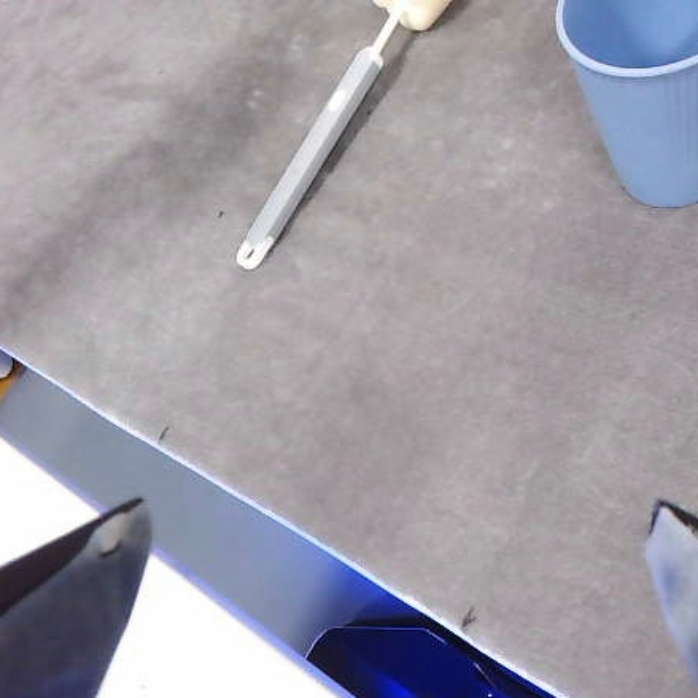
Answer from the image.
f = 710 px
- if the hand moves 48 cm straight ahead, does it still fall short of the cup at (686,123)
True or false?
- False.
- Which way is the cup at (686,123) from the fingertips, left or right, and how far in centimeters? Reply in plain English.
- Measured sideways from the fingers, the position of the cup at (686,123) is 11.7 cm to the right.
- Based on the hand-eye camera, up or down to aim at the cup at (686,123)? Reply in plain English.
- Judging by the wrist camera, the tool tip reaches alignment with the cup at (686,123) by moving up.
